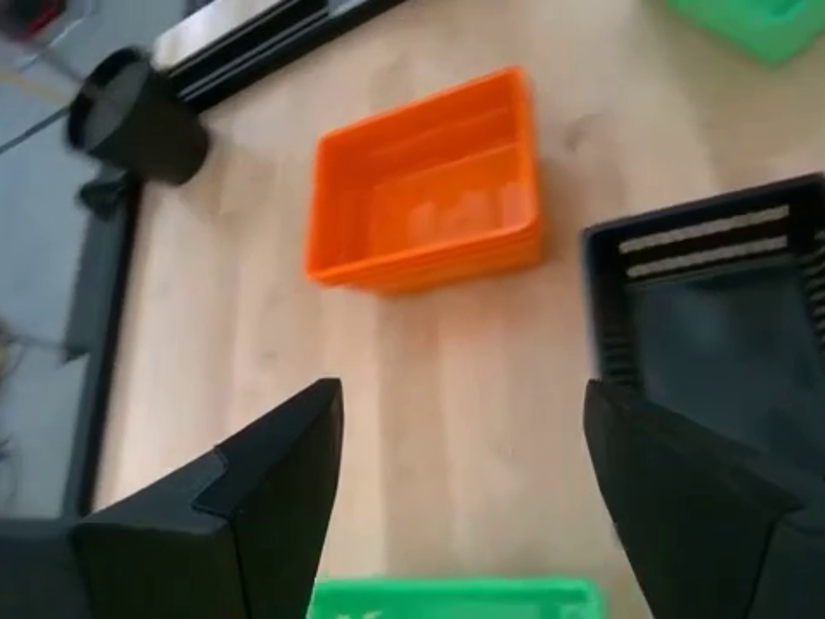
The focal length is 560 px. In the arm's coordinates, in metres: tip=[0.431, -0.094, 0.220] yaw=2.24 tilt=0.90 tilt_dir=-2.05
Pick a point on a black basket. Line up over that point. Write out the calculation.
Black basket: at (738, 327)
Where the gripper would land: (633, 517)
Offset right in the image ≈ 0.069 m
Offset up in the image ≈ 0.090 m
Image right, in the arm's axes = (cos(yaw), sin(yaw)) = (cos(2.24), sin(2.24)) = (-0.620, 0.784)
Image up, in the arm's axes = (-sin(yaw), cos(yaw)) = (-0.784, -0.620)
Move = offset right × image right + offset up × image up = 0.069 × (-0.620, 0.784) + 0.090 × (-0.784, -0.620) = (-0.113, -0.002) m
Goal = tip + move = (0.431, -0.094) + (-0.113, -0.002) = (0.318, -0.096) m
Distance to move = √((-0.113)² + (-0.002)²) = 0.113 m
Already lined up (within 0.02 m)? 0.113 ≥ 0.02, so no
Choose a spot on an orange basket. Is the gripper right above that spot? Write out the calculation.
Orange basket: at (420, 181)
Where the gripper would land: (633, 517)
Offset right in the image ≈ -0.113 m
Offset up in the image ≈ 0.245 m
Image right, in the arm's axes = (cos(yaw), sin(yaw)) = (cos(2.24), sin(2.24)) = (-0.620, 0.784)
Image up, in the arm's axes = (-sin(yaw), cos(yaw)) = (-0.784, -0.620)
Move = offset right × image right + offset up × image up = -0.113 × (-0.620, 0.784) + 0.245 × (-0.784, -0.620) = (-0.122, -0.240) m
Goal = tip + move = (0.431, -0.094) + (-0.122, -0.240) = (0.309, -0.334) m
Distance to move = √((-0.122)² + (-0.240)²) = 0.269 m
Lined up (within 0.02 m)? 0.269 ≥ 0.02, so no
